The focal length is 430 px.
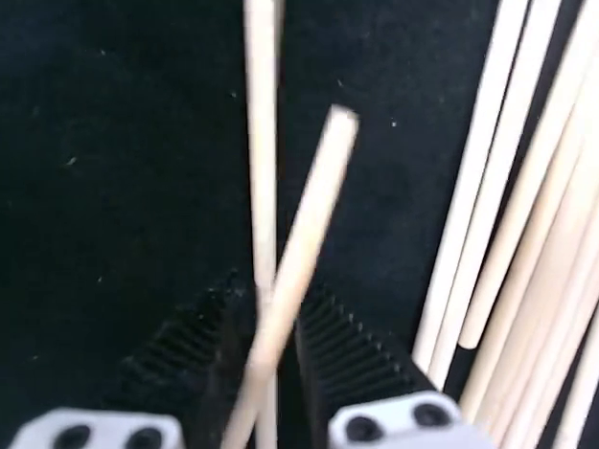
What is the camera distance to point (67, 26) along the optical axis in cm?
10.8

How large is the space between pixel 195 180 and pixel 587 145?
105 millimetres

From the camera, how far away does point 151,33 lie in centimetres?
10.9

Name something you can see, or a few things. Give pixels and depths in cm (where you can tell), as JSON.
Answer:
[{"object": "crossed chopsticks", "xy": [303, 231]}, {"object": "loose chopsticks", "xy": [517, 207], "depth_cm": 11.6}, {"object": "black table cover", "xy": [110, 140], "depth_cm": 11.5}]

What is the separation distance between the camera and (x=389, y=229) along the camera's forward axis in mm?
120

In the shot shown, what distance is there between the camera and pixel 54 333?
128 mm

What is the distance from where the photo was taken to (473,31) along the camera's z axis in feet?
0.35

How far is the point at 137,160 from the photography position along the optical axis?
116mm

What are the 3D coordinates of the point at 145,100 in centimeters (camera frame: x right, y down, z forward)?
(-3.9, -3.2, 11.2)

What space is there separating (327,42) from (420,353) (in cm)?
9.1

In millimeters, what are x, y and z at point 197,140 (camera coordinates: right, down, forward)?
(-27, -22, 114)

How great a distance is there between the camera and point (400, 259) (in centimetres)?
12.2

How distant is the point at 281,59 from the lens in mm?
109

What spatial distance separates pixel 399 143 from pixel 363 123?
0.01 meters
